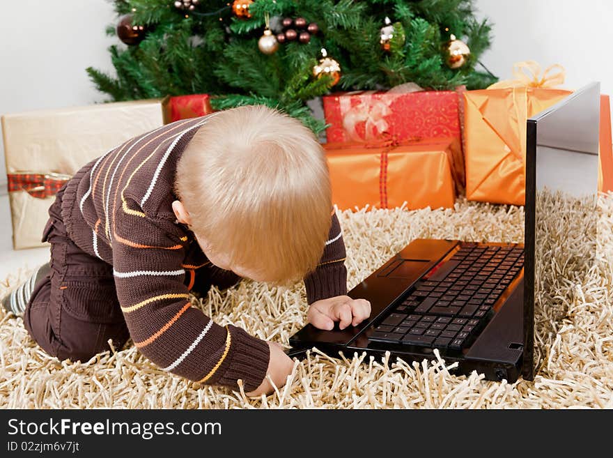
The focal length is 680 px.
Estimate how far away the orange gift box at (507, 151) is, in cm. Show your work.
Opposite edges: (516, 87), (516, 205)
Physical span ≈ 24.9 cm
Apparent span = 205 − 87 = 118 px
Distance from the camera = focal length × physical span / apparent span = 680 × 24.9 / 118 = 143.5 cm
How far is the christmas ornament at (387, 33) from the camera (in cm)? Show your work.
Opposite edges: (389, 18), (383, 49)
Physical span ≈ 7.1 cm
Apparent span = √((389 − 383)² + (49 − 18)²) = 32 px
Distance from the camera = focal length × physical span / apparent span = 680 × 7.1 / 32 = 150.9 cm
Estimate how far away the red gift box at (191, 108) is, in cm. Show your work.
Opposite edges: (165, 110), (210, 102)
Physical span ≈ 10.6 cm
Apparent span = √((210 − 165)² + (110 − 102)²) = 46 px
Distance from the camera = focal length × physical span / apparent span = 680 × 10.6 / 46 = 156.7 cm
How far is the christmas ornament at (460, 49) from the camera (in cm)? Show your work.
Opposite edges: (453, 34), (453, 68)
Physical span ≈ 8.3 cm
Apparent span = 68 − 34 = 34 px
Distance from the camera = focal length × physical span / apparent span = 680 × 8.3 / 34 = 166.0 cm
